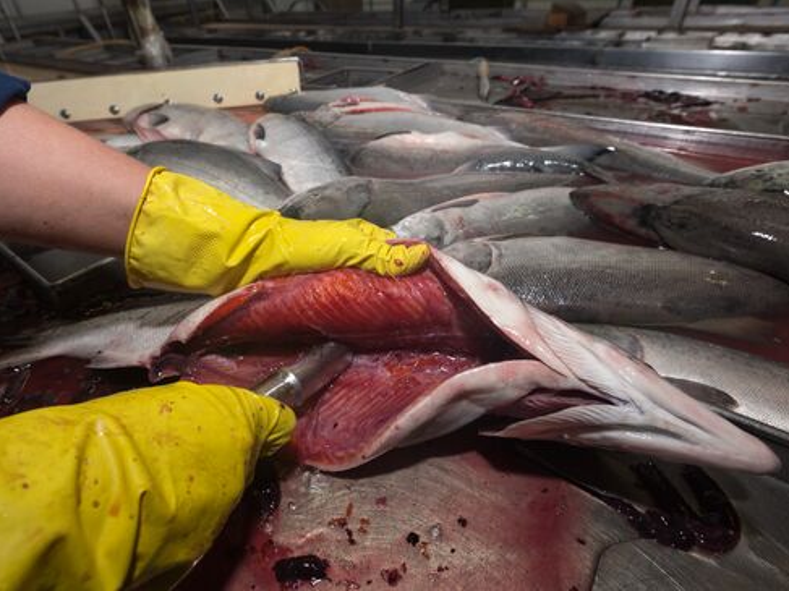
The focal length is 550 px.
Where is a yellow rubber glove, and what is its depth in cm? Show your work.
Position in the image: (242, 240)
Endpoints: (128, 233), (426, 256)
Size in pixels = sqrt((426 - 128)^2 + (256 - 233)^2) = 299 px
Physical size: about 25.1 cm
Depth = focal length * physical size / size in pixels = 550 * 25.1 / 299 = 46.2 cm
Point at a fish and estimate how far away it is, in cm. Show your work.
Position in the image: (435, 369)
Endpoints: (39, 344), (778, 460)
Size in pixels = sqrt((778 - 39)^2 + (460 - 344)^2) = 748 px
Physical size: about 57.9 cm
Depth = focal length * physical size / size in pixels = 550 * 57.9 / 748 = 42.6 cm
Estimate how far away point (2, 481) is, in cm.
26.9
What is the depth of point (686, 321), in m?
0.539
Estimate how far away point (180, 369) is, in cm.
46.3
